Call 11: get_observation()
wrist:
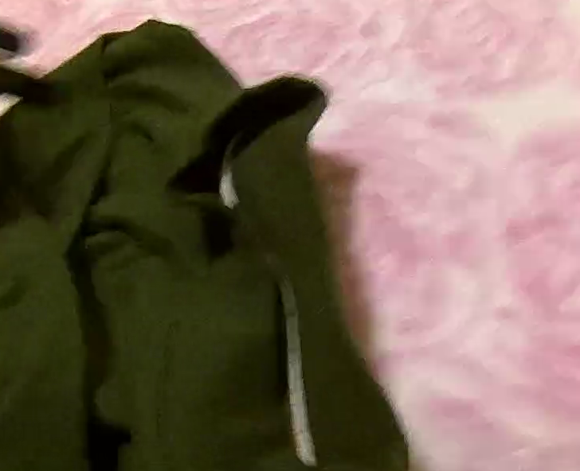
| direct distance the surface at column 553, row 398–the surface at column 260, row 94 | 15 cm |
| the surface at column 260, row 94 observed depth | 22 cm |
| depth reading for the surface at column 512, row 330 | 21 cm |
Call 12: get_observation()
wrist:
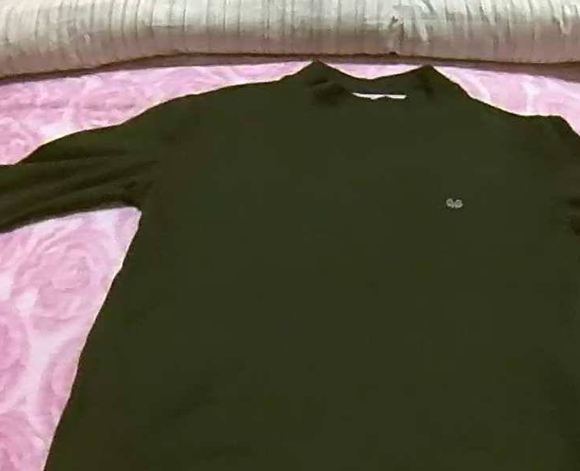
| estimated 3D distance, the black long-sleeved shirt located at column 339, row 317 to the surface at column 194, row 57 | 46 cm |
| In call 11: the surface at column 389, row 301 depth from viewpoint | 23 cm |
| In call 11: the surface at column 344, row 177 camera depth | 27 cm |
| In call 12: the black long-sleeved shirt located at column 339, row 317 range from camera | 53 cm |
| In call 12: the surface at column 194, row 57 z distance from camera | 81 cm |
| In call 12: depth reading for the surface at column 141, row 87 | 77 cm |
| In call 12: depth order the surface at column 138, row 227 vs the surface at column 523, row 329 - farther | the surface at column 138, row 227 |
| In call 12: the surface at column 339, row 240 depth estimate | 58 cm |
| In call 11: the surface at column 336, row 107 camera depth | 29 cm |
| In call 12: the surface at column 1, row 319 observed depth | 55 cm |
